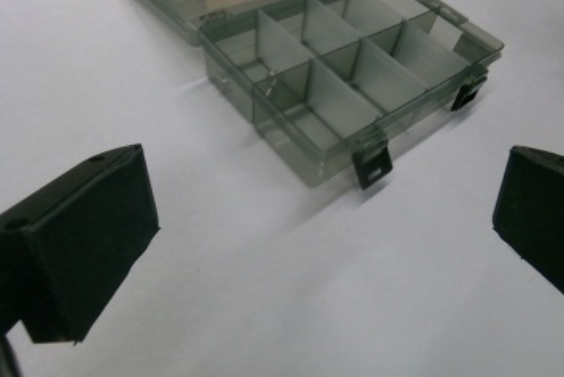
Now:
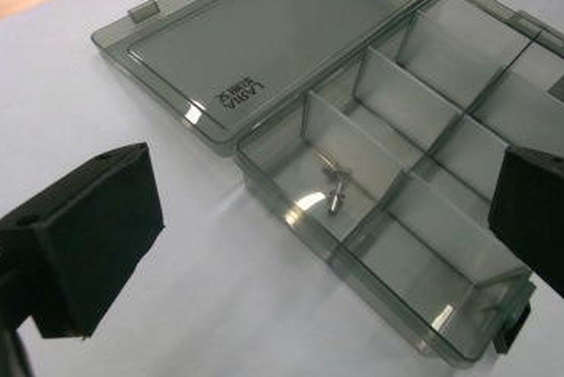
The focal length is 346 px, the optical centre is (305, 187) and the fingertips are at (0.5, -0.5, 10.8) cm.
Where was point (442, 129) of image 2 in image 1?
[345, 45]
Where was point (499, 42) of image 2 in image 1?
[409, 7]
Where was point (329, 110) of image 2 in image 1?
[274, 27]
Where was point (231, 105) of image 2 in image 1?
[207, 22]
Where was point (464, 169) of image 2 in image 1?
[375, 92]
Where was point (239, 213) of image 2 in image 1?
[199, 91]
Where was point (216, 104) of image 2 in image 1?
[197, 20]
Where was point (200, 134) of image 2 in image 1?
[179, 27]
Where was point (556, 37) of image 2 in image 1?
[453, 13]
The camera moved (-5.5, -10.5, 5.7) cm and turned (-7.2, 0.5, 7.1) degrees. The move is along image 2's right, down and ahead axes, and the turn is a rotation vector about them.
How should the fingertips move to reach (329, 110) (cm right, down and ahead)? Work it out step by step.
In image 1: (274, 27)
Lens distortion: small
With the camera's turn undone = (274, 27) rotated by (7.2, -0.5, -7.1) degrees = (245, -24)
Parallax in y = -24 − 110 = -134 px
Pixels from centre = -24 − 187 = -211 px
Depth = (focal length × move down − pixels from centre × move ahead) / parallax = (346 × (-10.5) − (-211) × 5.7) / (-134) = (-3633 − (-1202.7)) / (-134) = -2430.3 / (-134) = 18.1 cm
Right of the camera = (x − centre x) × depth / focal length = (329 − 305) × 18.1 / 346 = 1.3 cm
Down from the camera = (y − centre y) × depth / focal length = (110 − 187) × 18.1 / 346 = -4.0 cm
Offset = (right, down, depth) − fingertips = (1.3, -4.0, 18.1) − (0.5, -0.5, 10.8) = (0.8, -3.5, 7.3) cm
Is that point where the fingertips would close? no
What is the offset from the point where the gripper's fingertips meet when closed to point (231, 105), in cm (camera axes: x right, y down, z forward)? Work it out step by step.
In image 1: (207, 22)
Lens distortion: small
With the camera's turn undone = (207, 22) rotated by (7.2, -0.5, -7.1) degrees = (173, -20)
Parallax in y = -20 − 105 = -125 px
Pixels from centre = -20 − 187 = -207 px
Depth = (focal length × move down − pixels from centre × move ahead) / parallax = (346 × (-10.5) − (-207) × 5.7) / (-125) = (-3633 − (-1179.9)) / (-125) = -2453.1 / (-125) = 19.6 cm
Right of the camera = (x − centre x) × depth / focal length = (231 − 305) × 19.6 / 346 = -4.2 cm
Down from the camera = (y − centre y) × depth / focal length = (105 − 187) × 19.6 / 346 = -4.6 cm
Offset = (right, down, depth) − fingertips = (-4.2, -4.6, 19.6) − (0.5, -0.5, 10.8) = (-4.7, -4.1, 8.8) cm
Is that point where the fingertips would close? no
